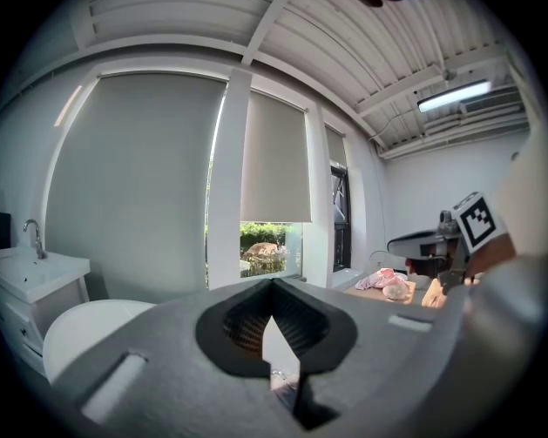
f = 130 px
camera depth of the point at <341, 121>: 1.55 meters
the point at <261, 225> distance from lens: 1.32 meters
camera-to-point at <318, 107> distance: 1.30 meters
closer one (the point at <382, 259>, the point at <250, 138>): the point at <250, 138>
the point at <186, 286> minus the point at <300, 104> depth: -0.54 meters
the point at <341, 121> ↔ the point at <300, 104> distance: 0.71 meters
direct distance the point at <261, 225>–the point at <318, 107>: 1.63 meters
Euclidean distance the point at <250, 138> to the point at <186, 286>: 1.32 meters
